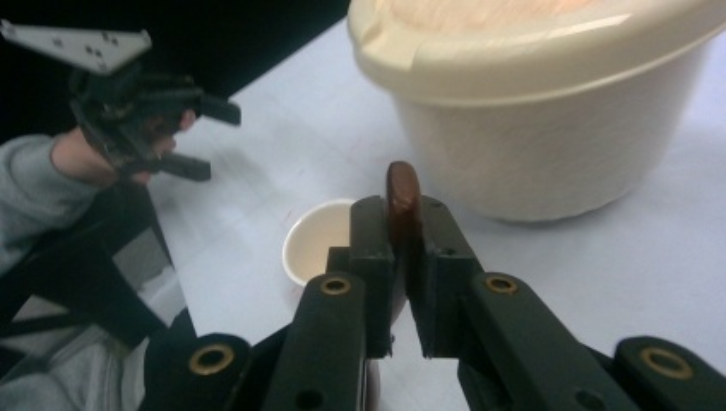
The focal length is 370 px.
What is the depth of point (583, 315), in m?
0.213
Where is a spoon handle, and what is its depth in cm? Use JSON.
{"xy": [403, 189], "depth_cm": 9.4}
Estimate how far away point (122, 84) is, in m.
0.316
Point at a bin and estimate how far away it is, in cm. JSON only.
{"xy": [547, 129], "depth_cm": 17.5}
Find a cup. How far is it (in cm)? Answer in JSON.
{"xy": [310, 245], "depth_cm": 25.0}
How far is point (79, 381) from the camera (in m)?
0.376
